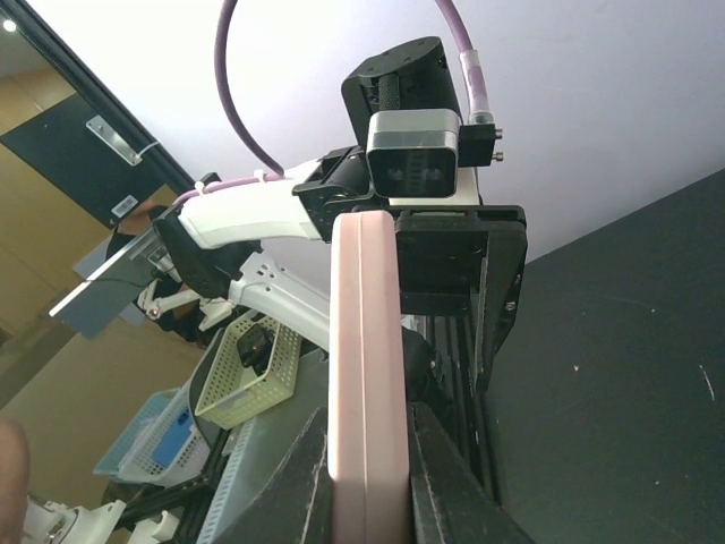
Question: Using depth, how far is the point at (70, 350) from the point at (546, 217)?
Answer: Approximately 3272 mm.

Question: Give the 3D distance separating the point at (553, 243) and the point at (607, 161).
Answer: My estimate is 160 mm.

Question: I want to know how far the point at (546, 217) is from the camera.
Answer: Estimated at 762 mm.

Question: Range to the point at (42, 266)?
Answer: Roughly 3346 mm from the viewpoint.

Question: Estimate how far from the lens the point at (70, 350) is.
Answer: Maybe 3009 mm.

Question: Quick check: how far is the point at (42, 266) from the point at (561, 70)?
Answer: Close to 3835 mm.

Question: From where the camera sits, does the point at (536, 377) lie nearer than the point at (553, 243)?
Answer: yes

